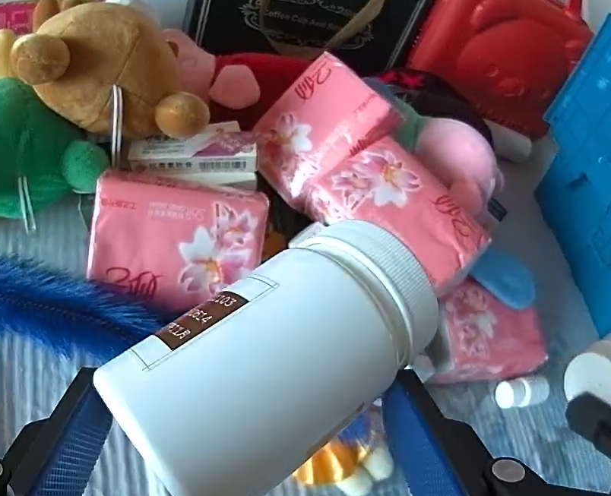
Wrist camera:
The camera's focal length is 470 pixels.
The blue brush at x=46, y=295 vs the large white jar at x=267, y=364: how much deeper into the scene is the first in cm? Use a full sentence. The depth of the blue brush at x=46, y=295 exceeds that of the large white jar at x=267, y=364 by 17.6 cm.
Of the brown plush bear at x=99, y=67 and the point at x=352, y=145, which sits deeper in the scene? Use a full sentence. Of the brown plush bear at x=99, y=67 and the point at x=352, y=145, the more remote from the camera is the point at x=352, y=145.
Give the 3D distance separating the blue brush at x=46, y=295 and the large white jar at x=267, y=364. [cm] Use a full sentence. The 3D distance between the blue brush at x=46, y=295 and the large white jar at x=267, y=364 comes to 23.8 cm.
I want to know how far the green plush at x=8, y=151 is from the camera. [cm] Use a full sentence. The green plush at x=8, y=151 has a depth from the camera of 27.2 cm.
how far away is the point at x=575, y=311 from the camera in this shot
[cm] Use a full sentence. The distance from the camera to the point at x=575, y=311 is 51.3 cm.
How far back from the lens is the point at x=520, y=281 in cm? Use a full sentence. The distance between the camera and the point at x=520, y=281 comes out to 40.4 cm.
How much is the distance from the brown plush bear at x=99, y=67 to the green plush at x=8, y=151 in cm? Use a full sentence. In the real scene, the brown plush bear at x=99, y=67 and the green plush at x=8, y=151 are separated by 8.8 cm, point to point.
